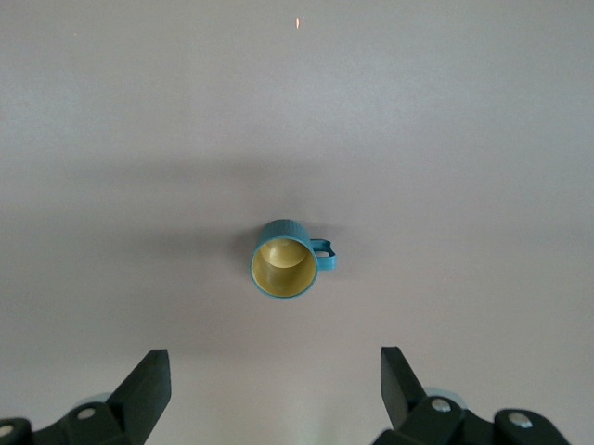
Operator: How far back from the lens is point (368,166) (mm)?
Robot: 497 mm
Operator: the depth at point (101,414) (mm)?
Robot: 103 mm
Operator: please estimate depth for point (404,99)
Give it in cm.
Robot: 47.5 cm
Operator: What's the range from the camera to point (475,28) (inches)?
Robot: 17.9 in
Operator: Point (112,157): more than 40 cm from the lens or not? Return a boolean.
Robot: true
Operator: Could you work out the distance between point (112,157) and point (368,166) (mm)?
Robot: 351 mm
